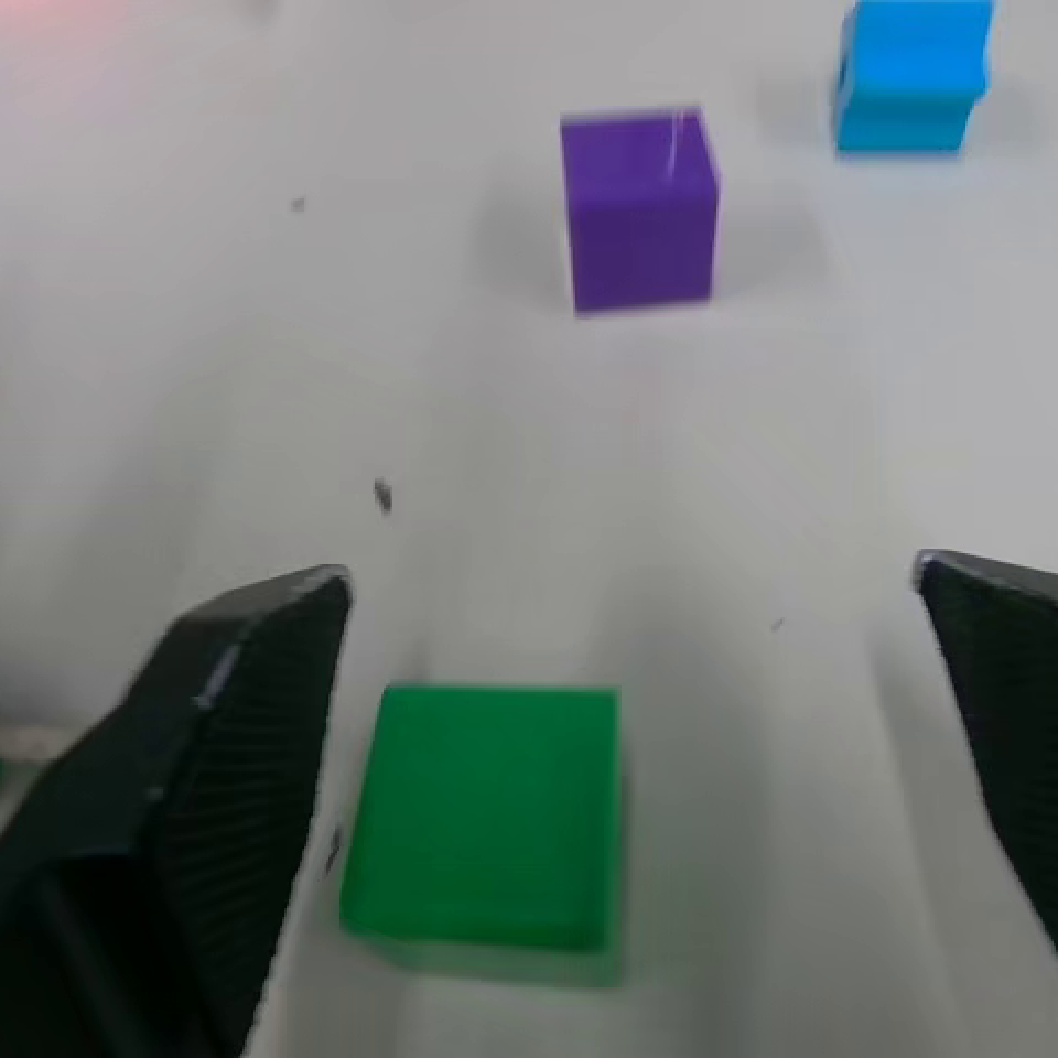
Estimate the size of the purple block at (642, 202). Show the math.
Actual span ≈ 3.8 cm
Opposite edges: (636, 114), (650, 303)
Span in the image = sqrt((650 - 636)^2 + (303 - 114)^2) = 190 px
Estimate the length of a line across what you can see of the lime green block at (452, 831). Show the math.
Actual span ≈ 3.0 cm
Opposite edges: (355, 829), (619, 837)
Span in the image = sqrt((619 - 355)^2 + (837 - 829)^2) = 264 px
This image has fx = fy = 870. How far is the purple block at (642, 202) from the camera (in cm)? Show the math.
Distance = focal length * actual span / span in the image = 870 * 3.8 / 190 = 17.4 cm
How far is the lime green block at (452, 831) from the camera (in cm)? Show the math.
Distance = focal length * actual span / span in the image = 870 * 3.0 / 264 = 9.9 cm
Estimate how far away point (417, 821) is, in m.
0.098
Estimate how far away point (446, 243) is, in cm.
20.7
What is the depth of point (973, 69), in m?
0.186
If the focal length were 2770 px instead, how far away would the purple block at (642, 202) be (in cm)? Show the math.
Distance = focal length * actual span / span in the image = 2770 * 3.8 / 190 = 55.4 cm
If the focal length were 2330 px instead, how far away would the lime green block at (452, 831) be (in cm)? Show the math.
Distance = focal length * actual span / span in the image = 2330 * 3.0 / 264 = 26.5 cm
